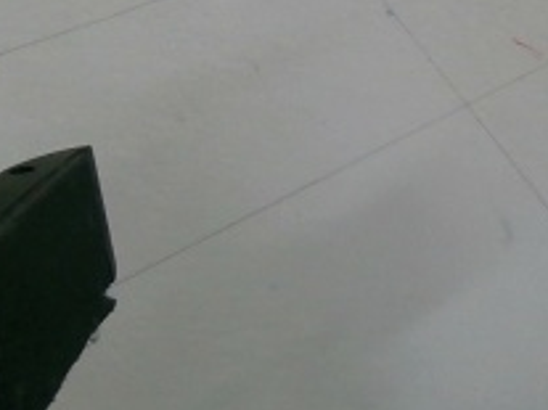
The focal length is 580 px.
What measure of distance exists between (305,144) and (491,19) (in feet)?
0.323

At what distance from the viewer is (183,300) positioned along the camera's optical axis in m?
0.176

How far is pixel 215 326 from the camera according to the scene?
6.80 inches

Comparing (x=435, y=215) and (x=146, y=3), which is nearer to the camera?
(x=435, y=215)

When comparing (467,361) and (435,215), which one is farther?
(435,215)

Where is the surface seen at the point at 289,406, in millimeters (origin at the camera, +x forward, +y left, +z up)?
(163, -5, -58)

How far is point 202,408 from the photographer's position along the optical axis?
16.3cm

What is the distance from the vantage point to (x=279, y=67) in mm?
213

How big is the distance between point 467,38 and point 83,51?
14.3 cm

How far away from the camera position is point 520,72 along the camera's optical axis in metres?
0.216

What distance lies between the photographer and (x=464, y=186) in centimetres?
19.5

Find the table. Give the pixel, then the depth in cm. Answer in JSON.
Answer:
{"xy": [326, 173], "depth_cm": 19.5}

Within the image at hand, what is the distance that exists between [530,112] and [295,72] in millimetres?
90

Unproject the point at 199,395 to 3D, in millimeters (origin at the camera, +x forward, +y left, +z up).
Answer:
(164, 20, -54)

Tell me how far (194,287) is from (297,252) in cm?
3.3

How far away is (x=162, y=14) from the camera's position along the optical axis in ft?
0.725

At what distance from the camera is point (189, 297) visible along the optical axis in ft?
0.579

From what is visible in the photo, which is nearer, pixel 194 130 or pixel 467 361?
pixel 467 361
